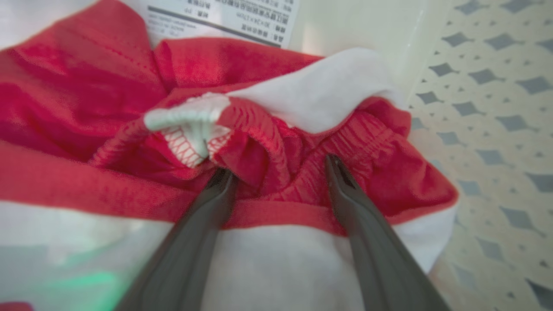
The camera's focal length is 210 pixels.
Q: the depth at the barcode label at pixel (225, 17) (cm)?
A: Roughly 9.6 cm from the viewpoint.
Q: the depth at the spot at (447, 14) (cm)?
A: Roughly 9.6 cm from the viewpoint.
Q: the depth at the spot at (444, 18) (cm)?
A: Roughly 9.7 cm from the viewpoint.
Q: the depth at the spot at (386, 49) (cm)?
A: Roughly 11.5 cm from the viewpoint.
Q: the depth at the spot at (479, 100) (cm)?
A: Roughly 8.3 cm from the viewpoint.
Q: the depth at the spot at (182, 43) (cm)?
A: Roughly 8.5 cm from the viewpoint.
